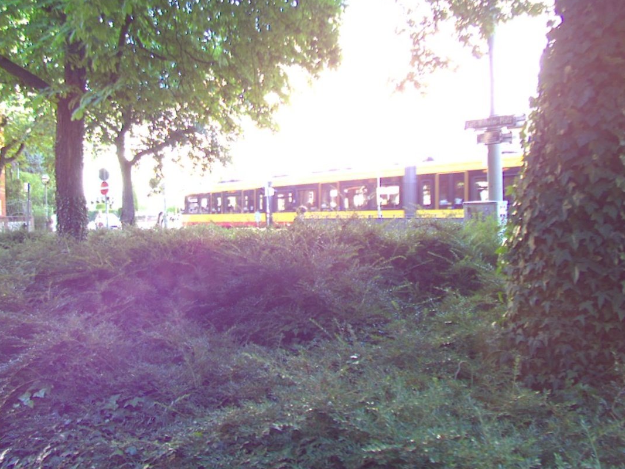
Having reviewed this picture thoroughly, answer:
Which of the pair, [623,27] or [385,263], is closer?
[623,27]

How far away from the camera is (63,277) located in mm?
4991

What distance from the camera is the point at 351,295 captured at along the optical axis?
16.9ft

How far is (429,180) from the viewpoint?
27.1 metres

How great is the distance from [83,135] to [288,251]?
9581mm

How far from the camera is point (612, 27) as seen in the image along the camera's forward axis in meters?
3.26

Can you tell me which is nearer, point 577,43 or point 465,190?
point 577,43

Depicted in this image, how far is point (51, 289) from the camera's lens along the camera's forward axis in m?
5.12

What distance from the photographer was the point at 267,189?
115 feet

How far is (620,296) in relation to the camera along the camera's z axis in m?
3.33

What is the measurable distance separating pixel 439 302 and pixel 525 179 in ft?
5.90

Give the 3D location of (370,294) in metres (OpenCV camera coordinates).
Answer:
(0.48, 0.50, 5.17)

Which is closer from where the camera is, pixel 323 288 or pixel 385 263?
pixel 323 288

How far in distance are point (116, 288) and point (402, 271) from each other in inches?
117

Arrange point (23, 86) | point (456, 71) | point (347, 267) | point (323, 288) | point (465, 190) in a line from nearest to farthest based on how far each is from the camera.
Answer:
point (323, 288) → point (347, 267) → point (456, 71) → point (23, 86) → point (465, 190)

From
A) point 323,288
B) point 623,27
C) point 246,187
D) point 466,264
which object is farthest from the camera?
point 246,187

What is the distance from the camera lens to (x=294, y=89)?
10078 mm

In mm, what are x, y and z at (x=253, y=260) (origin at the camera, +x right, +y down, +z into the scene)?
(-543, 230, 5272)

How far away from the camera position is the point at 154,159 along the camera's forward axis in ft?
73.5

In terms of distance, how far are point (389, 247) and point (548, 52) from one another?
3367 millimetres

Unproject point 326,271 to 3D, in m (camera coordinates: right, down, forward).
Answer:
(0.11, 0.31, 5.25)

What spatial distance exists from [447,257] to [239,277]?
2519mm

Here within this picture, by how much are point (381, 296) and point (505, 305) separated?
95 cm
